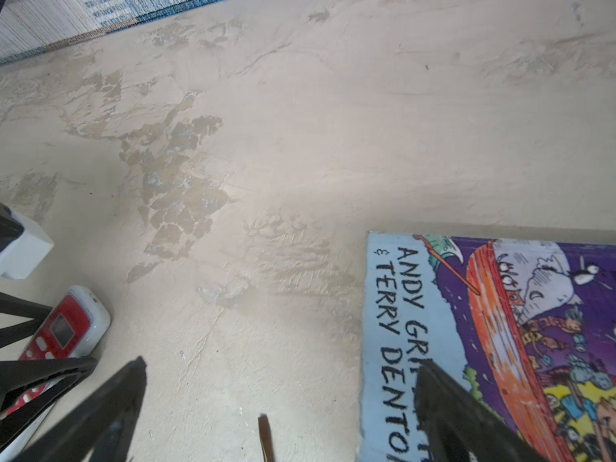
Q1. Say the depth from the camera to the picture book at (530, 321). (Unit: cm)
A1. 15.6 cm

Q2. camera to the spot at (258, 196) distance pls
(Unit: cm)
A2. 23.9 cm

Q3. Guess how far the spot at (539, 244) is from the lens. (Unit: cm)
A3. 17.0 cm

